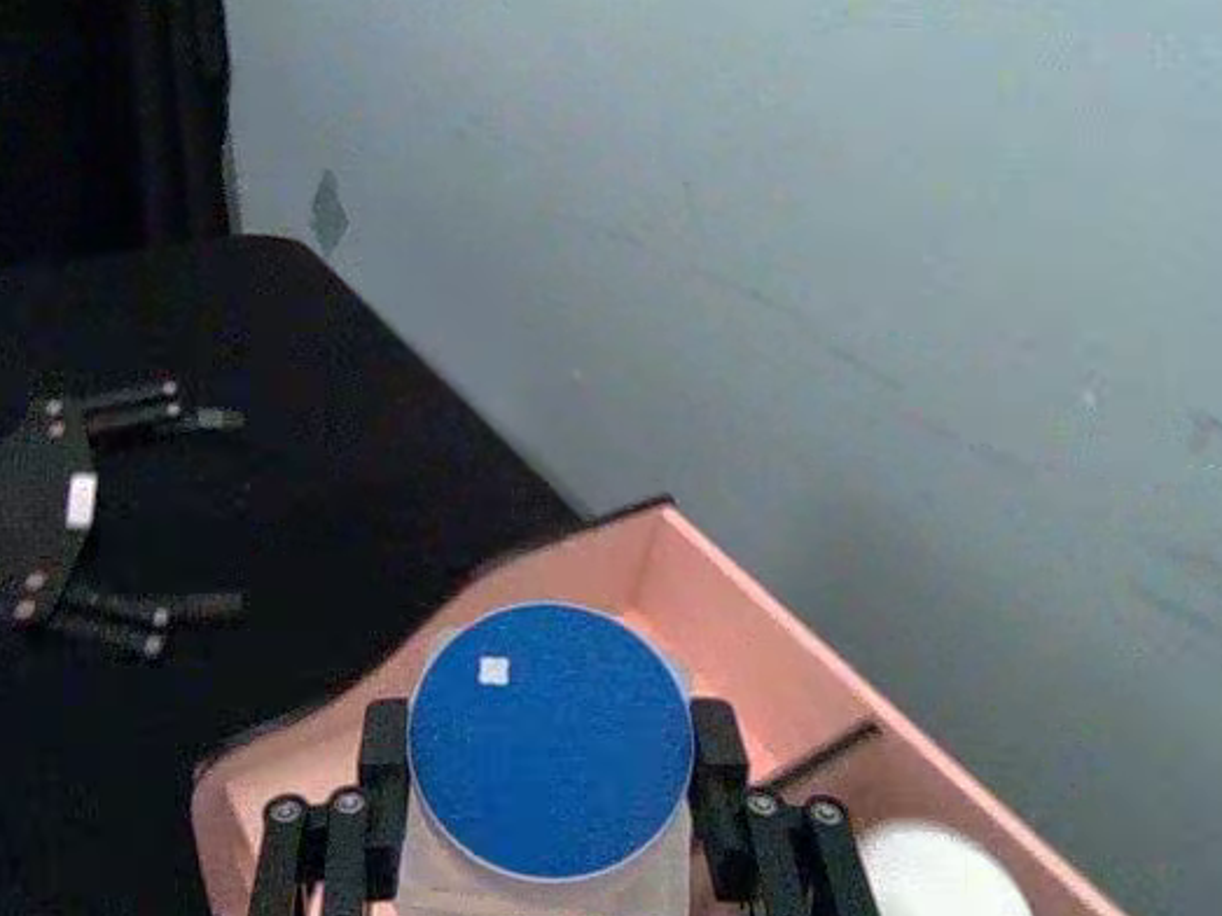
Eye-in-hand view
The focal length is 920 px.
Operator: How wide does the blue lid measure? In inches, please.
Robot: About 2 in.
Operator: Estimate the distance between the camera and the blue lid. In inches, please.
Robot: About 6 in.
